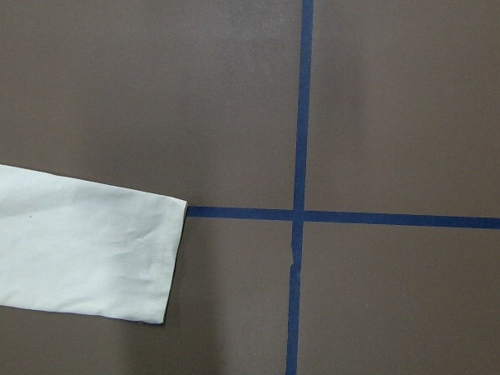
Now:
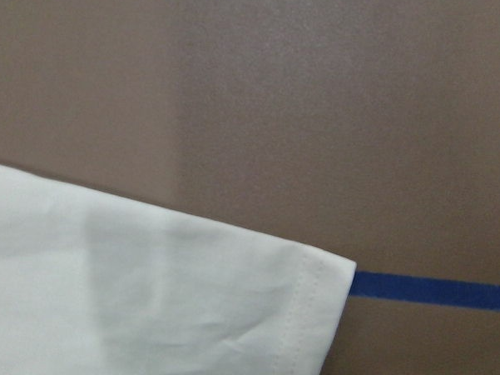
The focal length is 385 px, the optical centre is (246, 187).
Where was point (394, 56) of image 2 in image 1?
[200, 114]
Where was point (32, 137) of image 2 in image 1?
[51, 158]
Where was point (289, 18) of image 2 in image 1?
[155, 101]
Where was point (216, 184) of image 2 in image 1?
[129, 173]
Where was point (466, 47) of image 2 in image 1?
[229, 108]
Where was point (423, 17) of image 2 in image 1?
[211, 97]
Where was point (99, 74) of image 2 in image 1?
[77, 130]
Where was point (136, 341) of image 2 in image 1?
[101, 241]
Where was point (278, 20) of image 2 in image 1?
[150, 102]
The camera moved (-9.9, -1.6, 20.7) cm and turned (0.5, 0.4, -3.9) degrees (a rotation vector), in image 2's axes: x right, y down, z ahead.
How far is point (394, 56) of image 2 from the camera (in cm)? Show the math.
Same point in image 1: (200, 114)
Lens distortion: small
Without the rotation = (200, 114) rotated by (-0.5, -0.4, 3.9) degrees = (202, 114)
Shift in x = 202 − 394 = -192 px
Pixels from centre = 202 − 246 = -44 px
Depth = (focal length × move right − pixels from centre × move ahead) ÷ shift = (385 × (-9.9) − (-44) × 20.7) ÷ (-192) = (-3811.5 − (-910.8)) ÷ (-192) = -2900.7 ÷ (-192) = 15.1 cm
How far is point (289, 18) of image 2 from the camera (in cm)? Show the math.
Same point in image 1: (155, 101)
Lens distortion: small
Without the rotation = (155, 101) rotated by (-0.5, -0.4, 3.9) degrees = (158, 98)
Shift in x = 158 − 289 = -131 px
Pixels from centre = 158 − 246 = -88 px
Depth = (focal length × move right − pixels from centre × move ahead) ÷ shift = (385 × (-9.9) − (-88) × 20.7) ÷ (-131) = (-3811.5 − (-1821.6)) ÷ (-131) = -1989.9 ÷ (-131) = 15.2 cm
